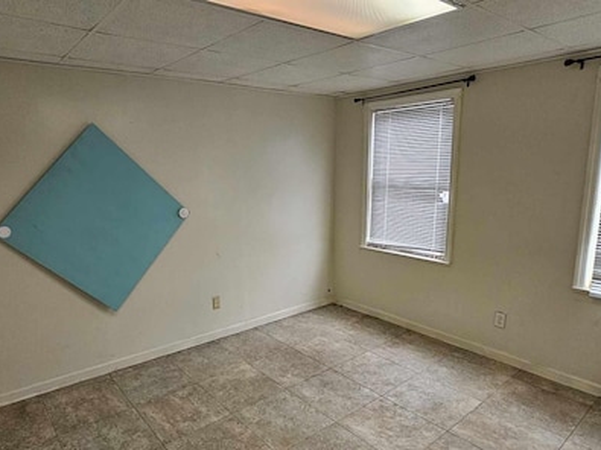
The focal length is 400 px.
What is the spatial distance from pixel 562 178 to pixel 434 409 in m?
1.72

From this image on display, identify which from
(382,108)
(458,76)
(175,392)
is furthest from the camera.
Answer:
(382,108)

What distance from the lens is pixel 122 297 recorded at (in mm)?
2852

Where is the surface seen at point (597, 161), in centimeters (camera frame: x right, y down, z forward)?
(182, -39, 266)

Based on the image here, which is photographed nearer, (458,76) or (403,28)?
(403,28)

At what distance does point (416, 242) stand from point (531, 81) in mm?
1512

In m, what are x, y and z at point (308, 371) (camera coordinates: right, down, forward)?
(0.04, 1.11, 3.01)

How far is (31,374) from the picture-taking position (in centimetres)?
252

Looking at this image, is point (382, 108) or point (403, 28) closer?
point (403, 28)

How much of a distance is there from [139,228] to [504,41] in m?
2.63

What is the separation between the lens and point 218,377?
2863 millimetres

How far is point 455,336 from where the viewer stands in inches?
137

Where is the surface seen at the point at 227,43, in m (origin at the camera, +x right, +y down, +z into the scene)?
(-0.41, -1.00, 2.14)

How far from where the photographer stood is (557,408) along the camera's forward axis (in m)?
2.64

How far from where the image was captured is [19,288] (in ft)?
7.95

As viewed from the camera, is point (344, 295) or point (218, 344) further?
point (344, 295)

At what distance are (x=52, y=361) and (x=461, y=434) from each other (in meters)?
2.67

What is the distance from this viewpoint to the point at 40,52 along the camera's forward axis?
7.08 feet

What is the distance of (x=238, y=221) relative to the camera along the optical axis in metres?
3.52

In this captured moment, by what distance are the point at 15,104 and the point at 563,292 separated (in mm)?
3779

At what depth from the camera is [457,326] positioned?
3.46m

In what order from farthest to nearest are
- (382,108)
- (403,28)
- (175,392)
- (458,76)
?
(382,108) > (458,76) > (175,392) > (403,28)

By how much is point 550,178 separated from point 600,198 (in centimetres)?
30
